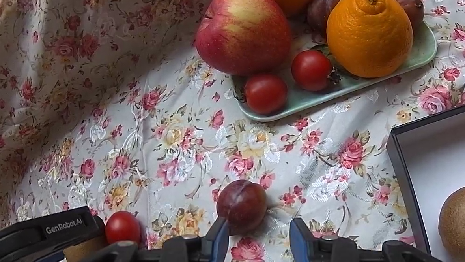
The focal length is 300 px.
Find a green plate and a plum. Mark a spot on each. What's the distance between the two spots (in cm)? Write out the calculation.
Green plate: pixel (423, 51), depth ≈ 21.8 cm
Plum: pixel (241, 206), depth ≈ 19.8 cm
Difference across the image ≈ 19.9 cm
Depth difference = 21.8 − 19.8 = 2.0 cm
Distance = √(difference across the image² + depth difference²) = √(19.9² + 2.0²) = 20.0 cm
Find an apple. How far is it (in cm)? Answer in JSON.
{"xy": [243, 29], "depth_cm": 19.6}
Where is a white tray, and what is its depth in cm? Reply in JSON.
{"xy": [445, 146], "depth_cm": 19.1}
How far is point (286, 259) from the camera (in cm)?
20.6
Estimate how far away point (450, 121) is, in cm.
17.7
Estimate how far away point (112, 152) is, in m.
0.285
